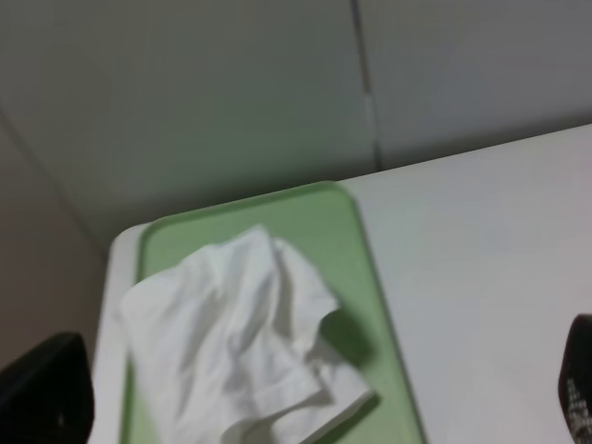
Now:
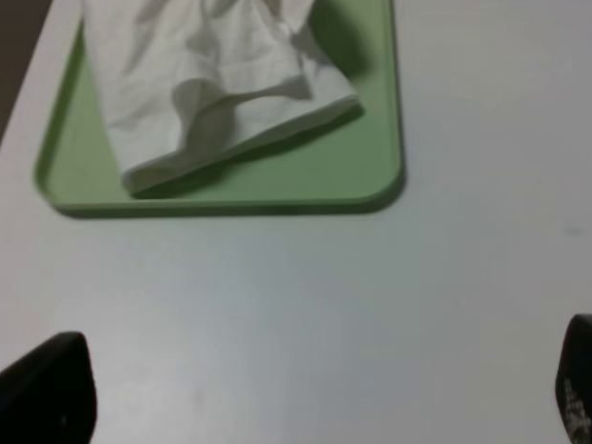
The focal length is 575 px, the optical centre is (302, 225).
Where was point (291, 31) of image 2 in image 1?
[305, 350]
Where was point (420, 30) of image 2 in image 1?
[409, 306]
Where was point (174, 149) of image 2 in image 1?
out of view
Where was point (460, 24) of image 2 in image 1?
[440, 292]
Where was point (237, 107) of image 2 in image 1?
[273, 424]
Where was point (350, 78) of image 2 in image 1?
[361, 368]
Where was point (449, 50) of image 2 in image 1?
[438, 321]
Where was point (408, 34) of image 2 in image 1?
[400, 311]
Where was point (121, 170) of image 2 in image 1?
out of view
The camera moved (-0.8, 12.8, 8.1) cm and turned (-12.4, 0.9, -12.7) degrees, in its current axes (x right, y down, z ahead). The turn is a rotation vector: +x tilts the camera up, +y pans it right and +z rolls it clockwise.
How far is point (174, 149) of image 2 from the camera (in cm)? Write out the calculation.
In image 1: out of view, so can't triangulate
Depth ~ 37.2 cm
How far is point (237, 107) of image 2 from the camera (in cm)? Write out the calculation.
In image 1: (273, 424)
Lens distortion: small
Without the rotation = (273, 424) rotated by (12.4, -0.9, 12.7) degrees = (238, 282)
Disparity in y = 282 - 107 = 175 px
Pixels from centre = 282 - 225 = 57 px
Depth = (focal length * move down - pixels from centre * move ahead) / disparity = (575 * 12.8 - 57 * 8.1) / 175 = (7360 - 461.7) / 175 = 6898.3 / 175 = 39.4 cm
